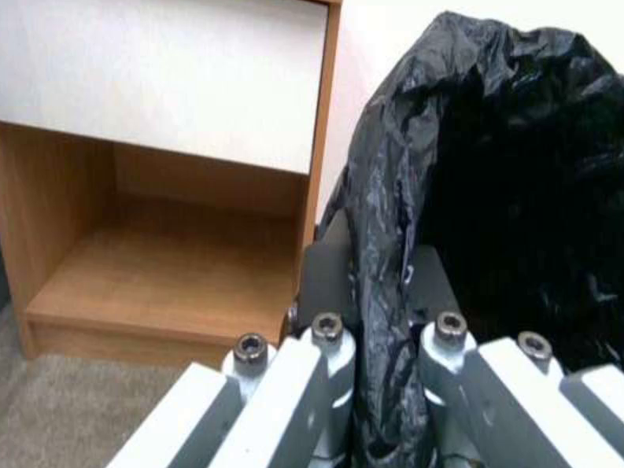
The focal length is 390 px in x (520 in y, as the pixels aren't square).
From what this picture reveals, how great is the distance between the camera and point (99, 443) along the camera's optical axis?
50.2cm

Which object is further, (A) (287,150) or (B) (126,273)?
(B) (126,273)

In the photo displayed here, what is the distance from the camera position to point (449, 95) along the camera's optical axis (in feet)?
0.430

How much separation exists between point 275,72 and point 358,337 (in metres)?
0.361

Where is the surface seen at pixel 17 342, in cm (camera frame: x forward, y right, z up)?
(58.5, -44.0, -12.2)

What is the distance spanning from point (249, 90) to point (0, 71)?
258mm

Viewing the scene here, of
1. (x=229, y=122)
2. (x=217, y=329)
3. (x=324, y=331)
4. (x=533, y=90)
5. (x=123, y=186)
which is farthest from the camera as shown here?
(x=123, y=186)

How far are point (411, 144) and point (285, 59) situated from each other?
330mm

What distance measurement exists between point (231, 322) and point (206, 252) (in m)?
0.149

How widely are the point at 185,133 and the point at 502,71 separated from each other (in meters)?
0.376

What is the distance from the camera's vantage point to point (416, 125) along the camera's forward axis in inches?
4.66

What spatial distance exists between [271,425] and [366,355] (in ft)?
0.100

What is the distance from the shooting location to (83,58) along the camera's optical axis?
0.410 m

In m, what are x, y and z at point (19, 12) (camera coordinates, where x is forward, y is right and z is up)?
(0.391, -0.291, 0.165)

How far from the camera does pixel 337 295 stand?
0.107 metres

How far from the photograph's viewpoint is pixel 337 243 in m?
0.125

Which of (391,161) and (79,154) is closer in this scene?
(391,161)

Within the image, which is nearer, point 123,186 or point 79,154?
point 79,154

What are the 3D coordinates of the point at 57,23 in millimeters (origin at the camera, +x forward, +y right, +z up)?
(395, -257, 160)

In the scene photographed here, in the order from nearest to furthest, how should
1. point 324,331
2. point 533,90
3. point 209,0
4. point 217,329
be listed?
1. point 324,331
2. point 533,90
3. point 209,0
4. point 217,329

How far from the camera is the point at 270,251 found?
0.722m

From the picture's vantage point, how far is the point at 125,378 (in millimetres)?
573

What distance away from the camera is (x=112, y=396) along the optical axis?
55.1 centimetres
